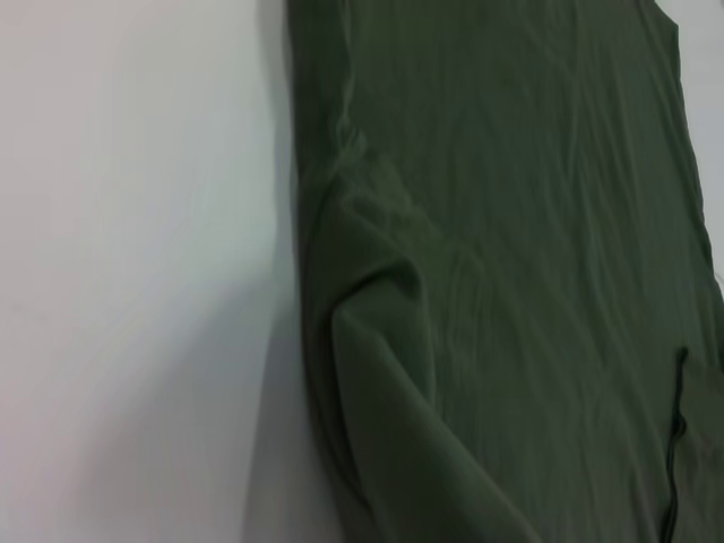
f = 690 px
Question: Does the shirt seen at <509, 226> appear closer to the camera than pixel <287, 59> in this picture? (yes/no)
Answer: No

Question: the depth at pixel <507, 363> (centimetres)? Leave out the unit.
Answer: 31.3

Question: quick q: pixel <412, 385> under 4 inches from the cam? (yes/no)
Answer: No

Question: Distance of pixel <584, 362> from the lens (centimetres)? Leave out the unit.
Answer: 37.3

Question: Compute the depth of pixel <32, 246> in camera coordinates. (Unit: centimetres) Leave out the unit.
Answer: 16.9

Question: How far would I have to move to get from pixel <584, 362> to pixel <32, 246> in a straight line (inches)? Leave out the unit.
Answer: 11.5

